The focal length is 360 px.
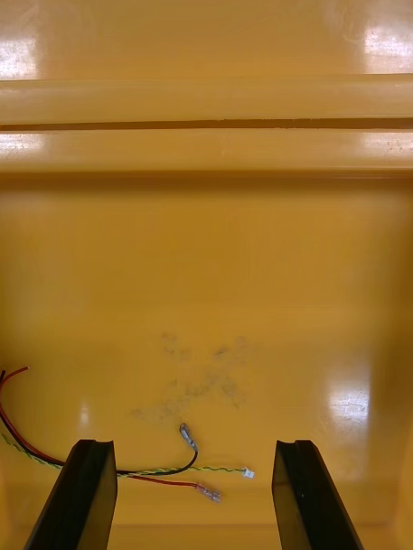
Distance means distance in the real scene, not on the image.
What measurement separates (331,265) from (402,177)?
63 mm

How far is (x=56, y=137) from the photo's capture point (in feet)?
0.44

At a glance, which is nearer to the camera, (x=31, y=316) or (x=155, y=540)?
(x=31, y=316)

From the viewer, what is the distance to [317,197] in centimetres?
20.7

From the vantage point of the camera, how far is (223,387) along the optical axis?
242mm

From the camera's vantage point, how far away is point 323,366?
240mm

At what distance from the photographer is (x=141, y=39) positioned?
0.18 m

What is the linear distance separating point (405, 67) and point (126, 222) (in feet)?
0.56

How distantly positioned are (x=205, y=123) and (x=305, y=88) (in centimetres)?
3.8

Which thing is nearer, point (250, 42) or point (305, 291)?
point (250, 42)

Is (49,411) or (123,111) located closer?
(123,111)

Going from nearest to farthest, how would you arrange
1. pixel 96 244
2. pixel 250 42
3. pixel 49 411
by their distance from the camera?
1. pixel 250 42
2. pixel 96 244
3. pixel 49 411

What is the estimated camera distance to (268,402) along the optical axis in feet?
0.81

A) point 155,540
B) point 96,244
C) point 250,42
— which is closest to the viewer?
point 250,42

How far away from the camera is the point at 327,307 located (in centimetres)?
22.8

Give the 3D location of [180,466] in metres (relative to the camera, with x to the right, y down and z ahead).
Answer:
(-0.019, 0.142, 0.260)

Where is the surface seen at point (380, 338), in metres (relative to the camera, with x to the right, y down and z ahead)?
(0.114, 0.042, 0.235)

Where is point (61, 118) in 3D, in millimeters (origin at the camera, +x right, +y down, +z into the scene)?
(-55, -59, 132)

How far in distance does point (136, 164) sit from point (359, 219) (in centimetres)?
13.8

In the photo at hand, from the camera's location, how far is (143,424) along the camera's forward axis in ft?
0.82

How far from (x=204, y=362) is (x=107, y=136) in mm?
154

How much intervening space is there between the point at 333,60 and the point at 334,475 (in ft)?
0.91

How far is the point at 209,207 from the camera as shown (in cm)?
20.7
